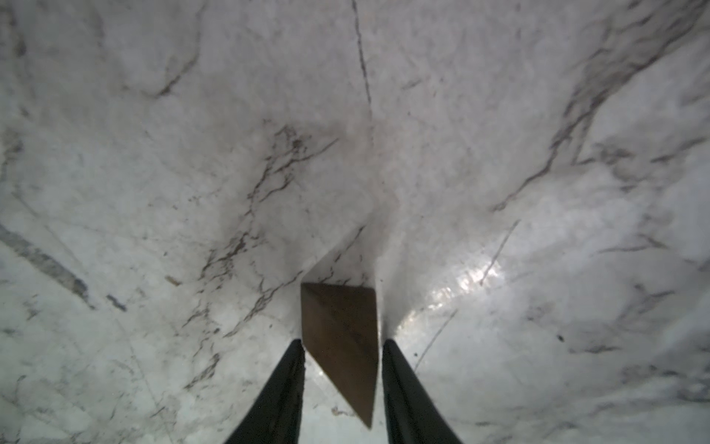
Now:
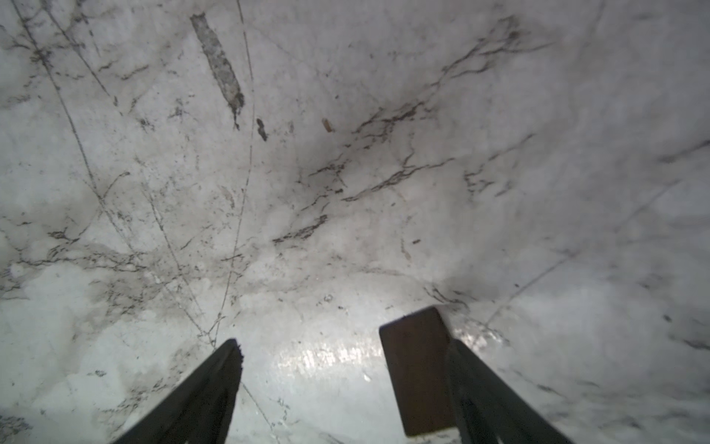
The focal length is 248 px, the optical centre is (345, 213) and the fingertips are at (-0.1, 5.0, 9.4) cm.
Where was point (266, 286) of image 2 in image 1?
[202, 424]
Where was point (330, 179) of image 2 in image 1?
[203, 323]
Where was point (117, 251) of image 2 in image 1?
[57, 438]
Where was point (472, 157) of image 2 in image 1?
[320, 263]
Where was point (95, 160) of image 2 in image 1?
out of view
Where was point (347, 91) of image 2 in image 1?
[172, 245]
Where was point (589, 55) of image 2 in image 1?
[378, 137]
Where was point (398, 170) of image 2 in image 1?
[258, 296]
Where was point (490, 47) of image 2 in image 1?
[280, 162]
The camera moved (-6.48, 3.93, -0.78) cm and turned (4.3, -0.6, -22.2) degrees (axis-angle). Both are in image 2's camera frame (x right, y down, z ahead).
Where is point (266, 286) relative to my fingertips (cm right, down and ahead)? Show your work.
In image 1: (202, 424)
Lens distortion: small
Without the rotation = (202, 424) rotated by (-4.3, 0.6, 22.2) degrees = (121, 381)
Shift in x = 121 - 266 = -145 px
Pixels from centre = 121 - 345 = -224 px
Depth = (focal length * move right - pixels from centre * move ahead) / shift = (248 * (-6.48) - (-224) * (-0.78)) / (-145) = (-1607.04 - 174.72) / (-145) = -1781.76 / (-145) = 12.3 cm
Right of the camera ≈ -3.9 cm
Down from the camera ≈ 3.4 cm
Offset = (right, down, depth) - fingertips = (-3.9, 3.4, 12.3) - (-0.1, 5.0, 9.4) = (-3.8, -1.6, 2.9) cm
Would the fingertips close on that exact spot? no
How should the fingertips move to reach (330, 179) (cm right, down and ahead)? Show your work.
In image 1: (203, 323)
Lens distortion: small
Without the rotation = (203, 323) rotated by (-4.3, 0.6, 22.2) degrees = (167, 281)
Shift in x = 167 - 330 = -163 px
Pixels from centre = 167 - 345 = -178 px
Depth = (focal length * move right - pixels from centre * move ahead) / shift = (248 * (-6.48) - (-178) * (-0.78)) / (-163) = (-1607.04 - 138.84) / (-163) = -1745.88 / (-163) = 10.7 cm
Right of the camera = (x - centre x) * depth / focal length = (330 - 345) * 10.7 / 248 = -0.6 cm
Down from the camera = (y - centre y) * depth / focal length = (179 - 213) * 10.7 / 248 = -1.5 cm
Offset = (right, down, depth) - fingertips = (-0.6, -1.5, 10.7) - (-0.1, 5.0, 9.4) = (-0.5, -6.5, 1.3) cm
Would the fingertips close on that exact spot? no
